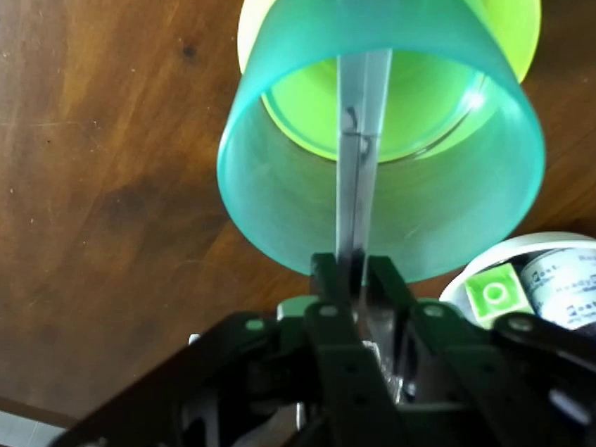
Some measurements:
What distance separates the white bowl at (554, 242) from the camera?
31.4 cm
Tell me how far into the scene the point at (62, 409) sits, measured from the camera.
64.0 cm
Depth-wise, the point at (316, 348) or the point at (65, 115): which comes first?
the point at (316, 348)
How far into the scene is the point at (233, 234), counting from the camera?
37.5 cm
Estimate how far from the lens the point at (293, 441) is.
8.8 cm
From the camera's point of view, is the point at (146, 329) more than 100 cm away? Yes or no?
no
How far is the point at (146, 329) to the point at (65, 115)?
24.2 cm
